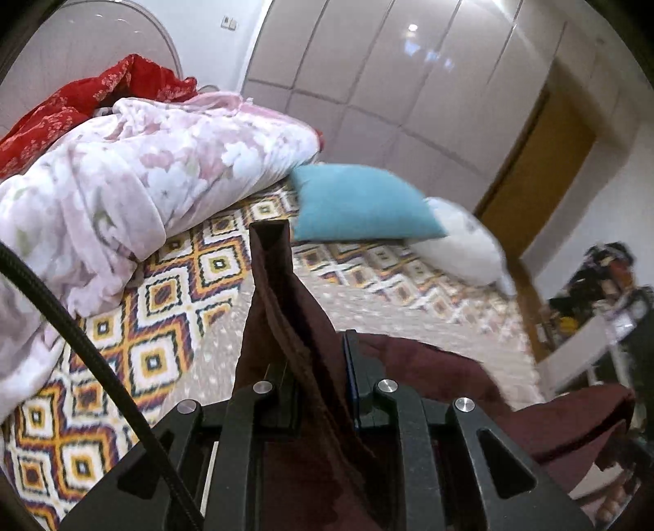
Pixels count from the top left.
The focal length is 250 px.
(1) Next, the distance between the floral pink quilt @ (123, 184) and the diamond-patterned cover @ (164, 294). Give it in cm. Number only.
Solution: 21.8
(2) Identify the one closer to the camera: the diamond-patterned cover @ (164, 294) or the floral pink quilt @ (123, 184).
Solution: floral pink quilt
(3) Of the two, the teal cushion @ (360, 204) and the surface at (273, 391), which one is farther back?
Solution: teal cushion @ (360, 204)
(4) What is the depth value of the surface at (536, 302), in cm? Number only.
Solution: 198.9
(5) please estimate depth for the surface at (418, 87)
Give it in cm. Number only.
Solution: 131.5
